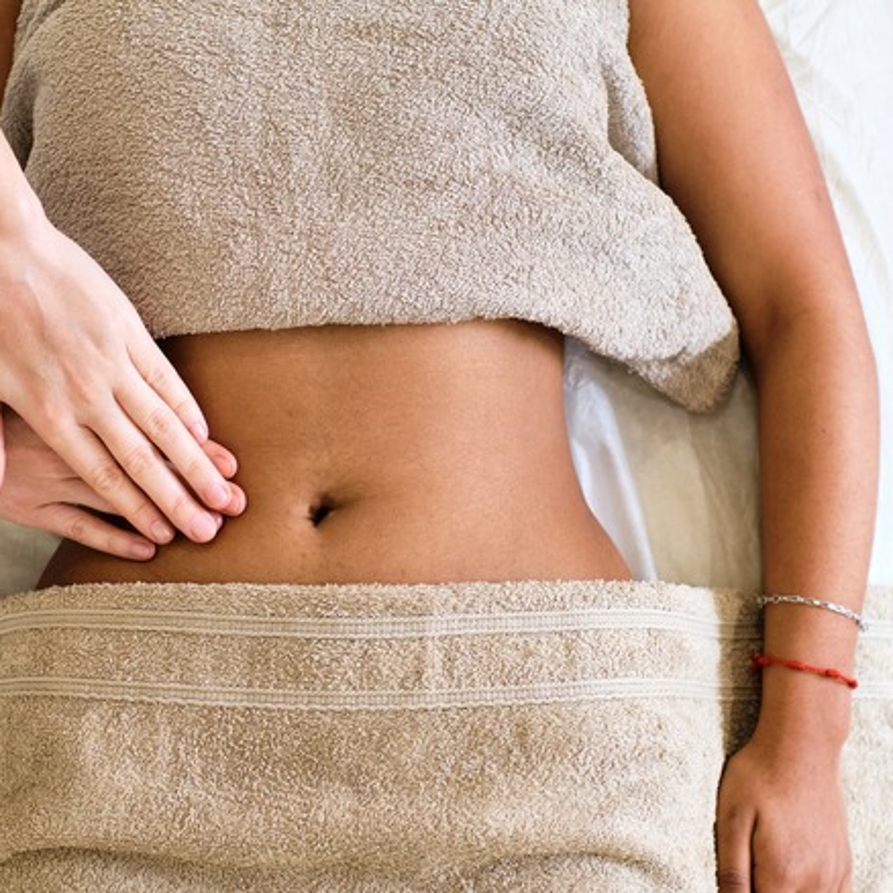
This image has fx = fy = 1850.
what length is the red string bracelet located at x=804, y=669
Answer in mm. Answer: approx. 61 millimetres
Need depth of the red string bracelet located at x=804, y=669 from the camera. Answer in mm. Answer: approx. 1011 millimetres
